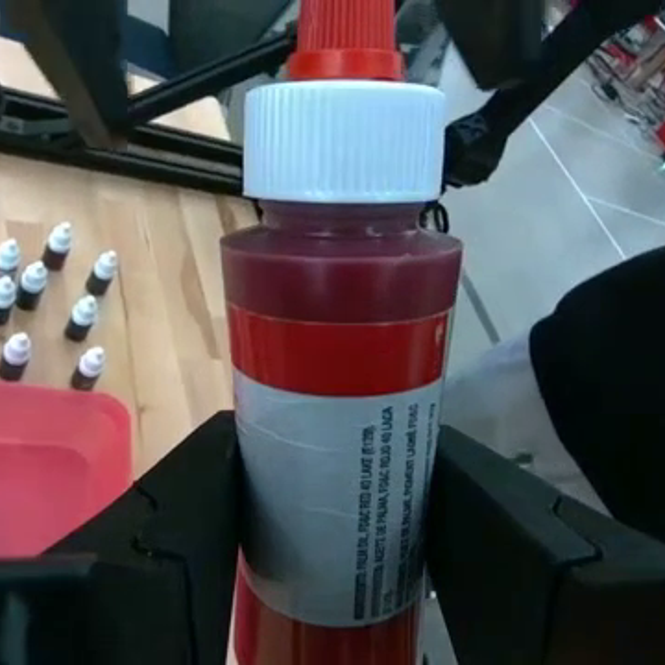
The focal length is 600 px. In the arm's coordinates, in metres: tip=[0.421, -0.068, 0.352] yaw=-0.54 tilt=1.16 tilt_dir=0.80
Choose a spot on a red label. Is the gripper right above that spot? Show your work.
Red label: at (314, 359)
Spot straight below the gripper: (335, 442)
Offset right in the picture ~ -0.021 m
Offset up in the picture ~ -0.011 m, ignoring height (the point only appears above the landing spot because of the viewpoint)
Picture right, in the arm's axes = (cos(yaw), sin(yaw)) = (cos(-0.54), sin(-0.54)) = (0.858, -0.514)
Picture up, in the arm's axes = (-sin(yaw), cos(yaw)) = (0.514, 0.858)
Move = offset right * picture right + offset up * picture up = -0.021 * (0.858, -0.514) + (-0.011) * (0.514, 0.858) = (-0.024, 0.001) m
Target = tip + move = (0.421, -0.068) + (-0.024, 0.001) = (0.397, -0.067) m
Distance to move = sqrt((-0.024)**2 + 0.001**2) = 0.024 m
Lined up (within 0.02 m)? 0.024 >= 0.02, so no
